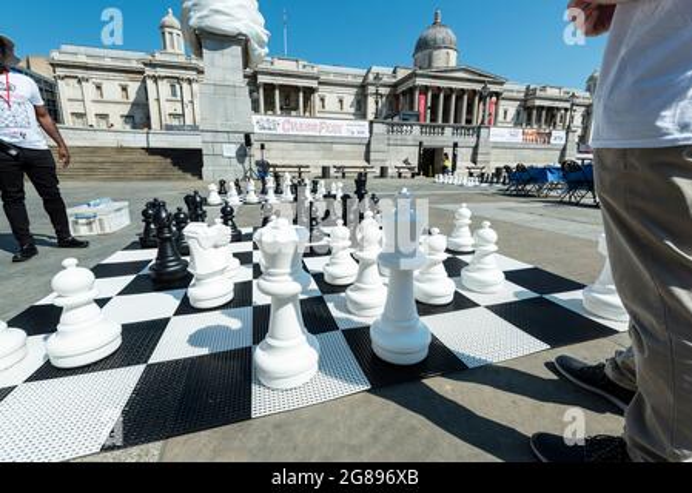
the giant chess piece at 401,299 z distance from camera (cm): 143
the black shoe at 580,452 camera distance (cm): 103
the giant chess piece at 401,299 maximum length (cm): 65
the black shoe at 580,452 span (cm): 26
